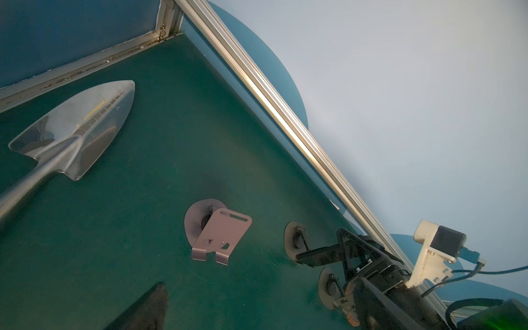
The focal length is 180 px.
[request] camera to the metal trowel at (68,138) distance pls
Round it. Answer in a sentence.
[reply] The metal trowel at (68,138) has a depth from the camera of 9 in.
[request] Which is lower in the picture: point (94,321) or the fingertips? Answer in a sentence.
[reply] In the picture, point (94,321) appears lower than the fingertips.
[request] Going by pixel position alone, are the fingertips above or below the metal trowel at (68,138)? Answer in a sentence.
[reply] In the photo, the fingertips are below the metal trowel at (68,138).
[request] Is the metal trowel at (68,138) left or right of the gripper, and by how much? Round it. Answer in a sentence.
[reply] The lateral shift required before the jaws line up with the metal trowel at (68,138) is 9 in to the left.
